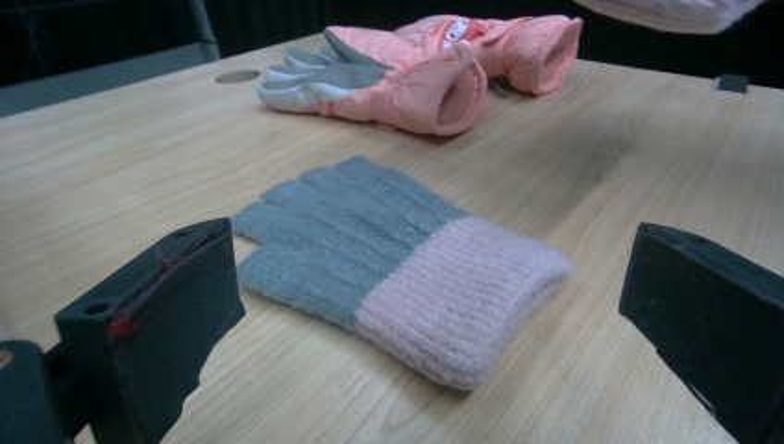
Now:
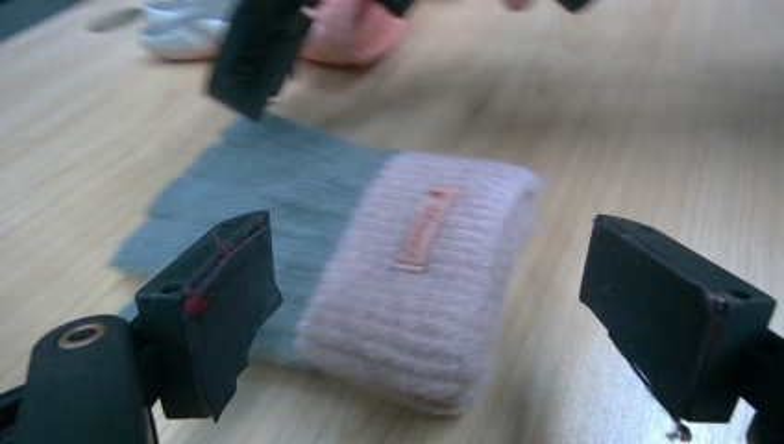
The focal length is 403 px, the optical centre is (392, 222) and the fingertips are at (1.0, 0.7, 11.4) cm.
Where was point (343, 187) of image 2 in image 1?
[411, 225]
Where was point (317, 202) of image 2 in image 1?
[388, 229]
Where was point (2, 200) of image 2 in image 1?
[123, 189]
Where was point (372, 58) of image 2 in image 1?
[452, 133]
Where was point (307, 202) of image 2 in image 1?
[383, 230]
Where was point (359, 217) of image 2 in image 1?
[419, 250]
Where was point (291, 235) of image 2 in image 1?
[362, 244]
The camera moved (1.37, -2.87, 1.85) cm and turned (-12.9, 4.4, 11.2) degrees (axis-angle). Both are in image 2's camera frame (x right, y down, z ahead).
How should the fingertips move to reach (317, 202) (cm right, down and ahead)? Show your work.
Match in image 1: (388, 229)
Lens distortion: small
Without the rotation = (388, 229) rotated by (12.9, -4.4, -11.2) degrees = (349, 141)
Disparity in y = 141 - 202 = -61 px
Pixels from centre = 141 - 222 = -81 px
Depth = (focal length * move down - pixels from centre * move ahead) / disparity = (403 * (-2.87) - (-81) * 1.85) / (-61) = (-1156.61 - (-149.85)) / (-61) = -1006.76 / (-61) = 16.5 cm
Right of the camera = (x - centre x) * depth / focal length = (317 - 392) * 16.5 / 403 = -3.1 cm
Down from the camera = (y - centre y) * depth / focal length = (202 - 222) * 16.5 / 403 = -0.8 cm
Offset = (right, down, depth) - fingertips = (-3.1, -0.8, 16.5) - (1.0, 0.7, 11.4) = (-4.1, -1.5, 5.1) cm
If I closed now, would that point be between the fingertips? no
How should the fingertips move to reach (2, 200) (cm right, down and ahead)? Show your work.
Match in image 1: (123, 189)
Lens distortion: small
Without the rotation = (123, 189) rotated by (12.9, -4.4, -11.2) degrees = (56, 152)
Disparity in x = 56 - 2 = 54 px
Pixels from centre = 56 - 392 = -336 px
Depth = (focal length * move right - pixels from centre * move ahead) / disparity = (403 * 1.37 - (-336) * 1.85) / 54 = (552.11 - (-621.6)) / 54 = 1173.71 / 54 = 21.7 cm
Right of the camera: about -21.2 cm
Down from the camera: about -1.2 cm
Offset = (right, down, depth) - fingertips = (-21.2, -1.2, 21.7) - (1.0, 0.7, 11.4) = (-22.2, -1.9, 10.3) cm
If I closed now, would that point be between the fingertips? no
